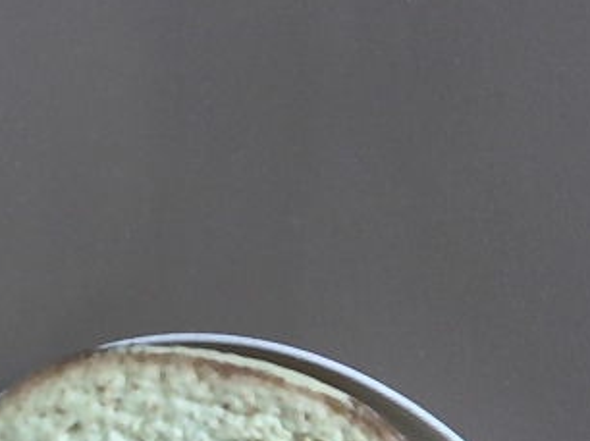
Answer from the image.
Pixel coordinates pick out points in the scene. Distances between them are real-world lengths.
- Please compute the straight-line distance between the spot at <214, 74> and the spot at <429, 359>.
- About 10.2 cm.
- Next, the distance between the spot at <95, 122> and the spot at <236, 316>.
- Just about 7.6 cm.
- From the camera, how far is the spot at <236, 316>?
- The spot at <236, 316> sits about 24.0 cm away.
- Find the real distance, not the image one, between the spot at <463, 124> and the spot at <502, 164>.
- ~1.5 cm
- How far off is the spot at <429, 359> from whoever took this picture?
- Looks like 22.2 cm.
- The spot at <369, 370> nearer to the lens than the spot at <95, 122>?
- Yes.
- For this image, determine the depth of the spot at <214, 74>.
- Its depth is about 25.9 cm.
